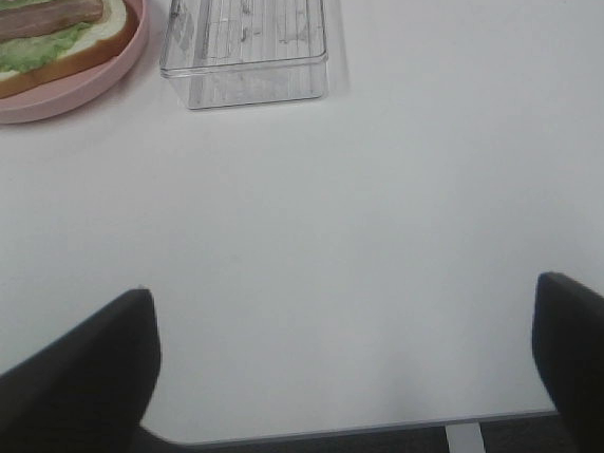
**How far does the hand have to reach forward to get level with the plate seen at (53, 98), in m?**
Approximately 0.328 m

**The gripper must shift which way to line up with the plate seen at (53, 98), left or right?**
Left

